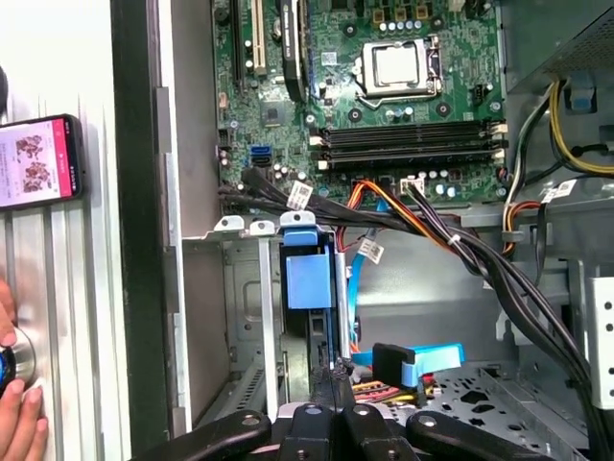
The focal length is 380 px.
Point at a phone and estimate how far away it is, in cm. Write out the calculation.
Position in the image: (41, 149)
Opposite edges: (41, 118), (41, 205)
Size in the image = 205 - 118 = 87 px
Real size ≈ 8.0 cm
Distance from the camera = focal length * real size / size in the image = 380 * 8.0 / 87 = 34.9 cm
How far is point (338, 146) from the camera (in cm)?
31.9
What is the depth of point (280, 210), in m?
0.273
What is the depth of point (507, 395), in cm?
27.1
